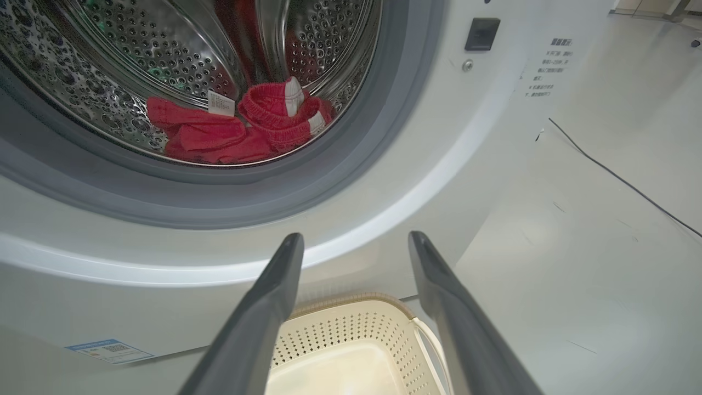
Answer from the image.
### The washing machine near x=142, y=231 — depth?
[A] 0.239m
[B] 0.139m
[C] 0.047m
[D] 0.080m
A

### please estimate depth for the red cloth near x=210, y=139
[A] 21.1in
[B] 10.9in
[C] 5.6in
B

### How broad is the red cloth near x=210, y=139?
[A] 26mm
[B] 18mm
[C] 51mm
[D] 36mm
C

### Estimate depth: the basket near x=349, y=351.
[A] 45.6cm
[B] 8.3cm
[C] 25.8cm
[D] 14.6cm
A

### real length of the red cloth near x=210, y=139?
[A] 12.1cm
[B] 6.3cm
A

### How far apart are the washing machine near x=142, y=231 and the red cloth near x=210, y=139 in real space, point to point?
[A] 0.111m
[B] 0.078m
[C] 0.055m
A

